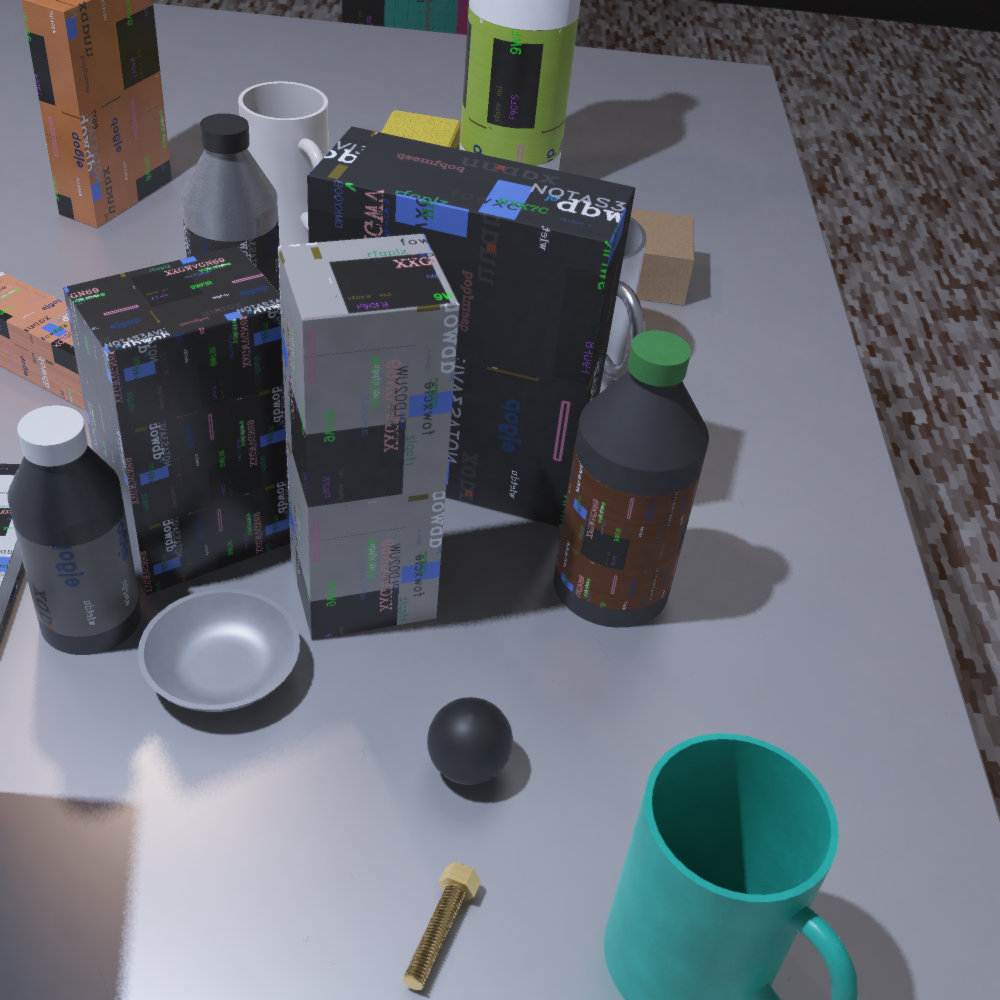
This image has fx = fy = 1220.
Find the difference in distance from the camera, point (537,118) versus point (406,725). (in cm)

35.8 cm.

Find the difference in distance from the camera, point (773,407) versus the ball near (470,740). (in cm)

28.3 cm.

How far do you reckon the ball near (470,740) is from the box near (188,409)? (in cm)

22.0 cm.

